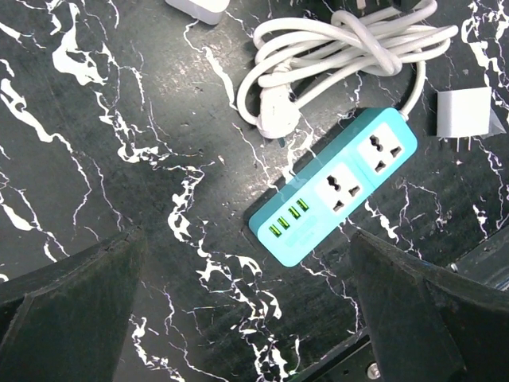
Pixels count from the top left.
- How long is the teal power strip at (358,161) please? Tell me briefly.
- About 0.158 m, I think.
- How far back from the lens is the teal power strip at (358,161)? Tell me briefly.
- Roughly 0.287 m from the viewpoint.
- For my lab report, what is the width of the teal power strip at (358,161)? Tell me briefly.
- It's about 0.056 m across.
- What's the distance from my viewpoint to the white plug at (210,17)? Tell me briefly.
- Its depth is about 0.256 m.
